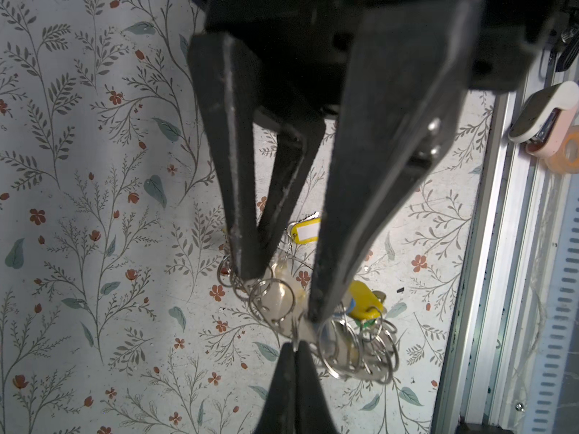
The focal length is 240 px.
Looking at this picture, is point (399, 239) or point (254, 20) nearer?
point (254, 20)

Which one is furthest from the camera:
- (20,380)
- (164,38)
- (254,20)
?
(20,380)

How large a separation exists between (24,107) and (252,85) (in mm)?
319

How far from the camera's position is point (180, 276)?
10.66 inches

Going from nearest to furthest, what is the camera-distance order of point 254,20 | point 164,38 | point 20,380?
point 254,20 < point 164,38 < point 20,380

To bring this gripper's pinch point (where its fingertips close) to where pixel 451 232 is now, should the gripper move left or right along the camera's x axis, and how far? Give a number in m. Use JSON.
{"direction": "right", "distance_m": 0.184}

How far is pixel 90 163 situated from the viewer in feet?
0.855

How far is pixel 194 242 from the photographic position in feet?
0.881

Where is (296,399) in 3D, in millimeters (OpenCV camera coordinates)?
(2, 47, 67)

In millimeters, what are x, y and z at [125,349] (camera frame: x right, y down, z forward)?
(-183, 139, 275)

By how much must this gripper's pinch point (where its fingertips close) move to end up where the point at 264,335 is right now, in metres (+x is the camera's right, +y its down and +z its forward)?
(-0.029, 0.074, 0.183)

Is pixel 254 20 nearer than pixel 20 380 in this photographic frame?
Yes

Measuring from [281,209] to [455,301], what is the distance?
27.5cm

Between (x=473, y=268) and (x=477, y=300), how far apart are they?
3.6cm

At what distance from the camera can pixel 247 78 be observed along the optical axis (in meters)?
0.080

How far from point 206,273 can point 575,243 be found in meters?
0.426

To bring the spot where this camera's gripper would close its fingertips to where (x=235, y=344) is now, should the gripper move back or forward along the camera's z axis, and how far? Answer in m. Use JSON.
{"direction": "forward", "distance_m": 0.183}

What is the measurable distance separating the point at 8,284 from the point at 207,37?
1.170 ft

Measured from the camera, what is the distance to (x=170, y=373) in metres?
0.278

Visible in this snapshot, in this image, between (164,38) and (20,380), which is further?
(20,380)

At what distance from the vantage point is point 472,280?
279 millimetres

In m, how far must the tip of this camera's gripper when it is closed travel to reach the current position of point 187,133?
0.240

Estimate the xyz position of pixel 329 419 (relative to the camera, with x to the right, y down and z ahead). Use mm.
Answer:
(10, 48, 61)

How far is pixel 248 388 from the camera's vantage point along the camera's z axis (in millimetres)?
281

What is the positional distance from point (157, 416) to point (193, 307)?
12.7 centimetres

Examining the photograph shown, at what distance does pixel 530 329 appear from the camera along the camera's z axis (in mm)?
282

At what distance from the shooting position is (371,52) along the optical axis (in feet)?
0.173
